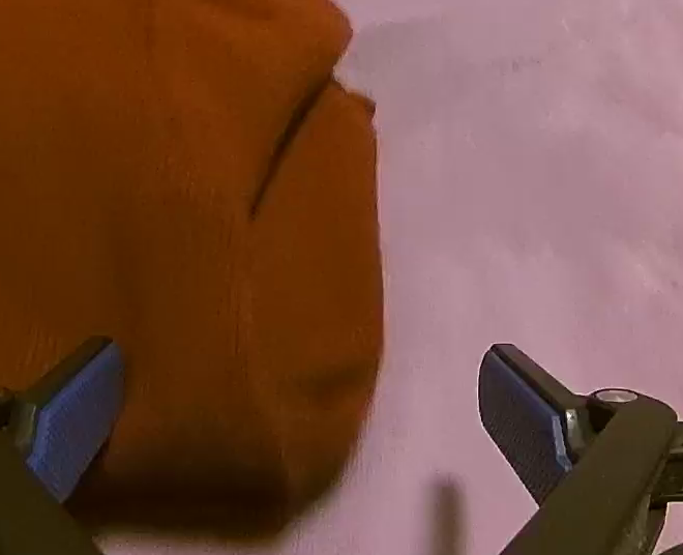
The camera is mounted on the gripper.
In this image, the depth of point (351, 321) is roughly 18.4 cm.
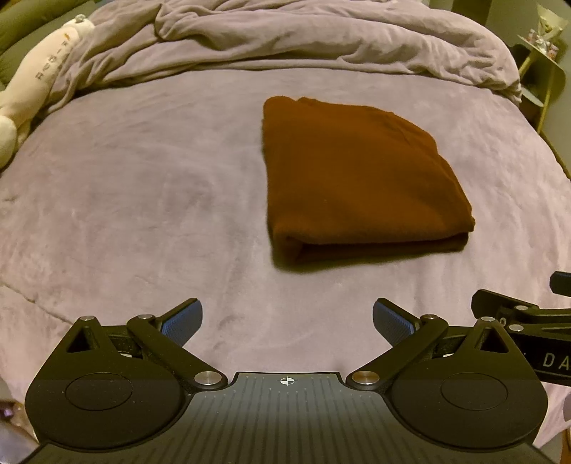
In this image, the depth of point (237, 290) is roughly 24.5 cm.
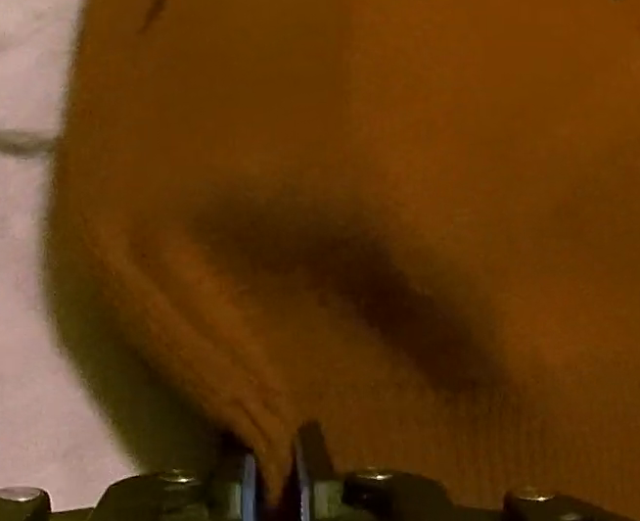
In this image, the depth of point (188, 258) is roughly 16.1 cm.
